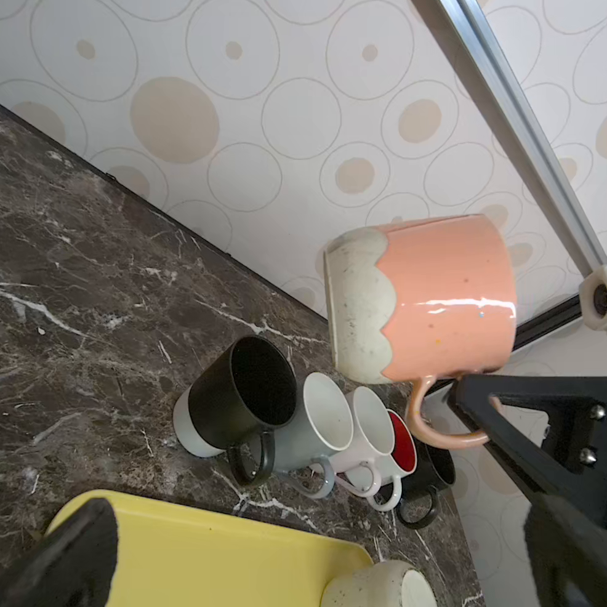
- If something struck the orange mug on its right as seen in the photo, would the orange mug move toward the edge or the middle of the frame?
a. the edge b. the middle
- b. the middle
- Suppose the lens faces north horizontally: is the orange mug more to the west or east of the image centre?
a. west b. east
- b. east
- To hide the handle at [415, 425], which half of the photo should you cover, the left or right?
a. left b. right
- b. right
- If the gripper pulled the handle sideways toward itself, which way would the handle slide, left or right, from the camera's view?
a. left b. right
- a. left
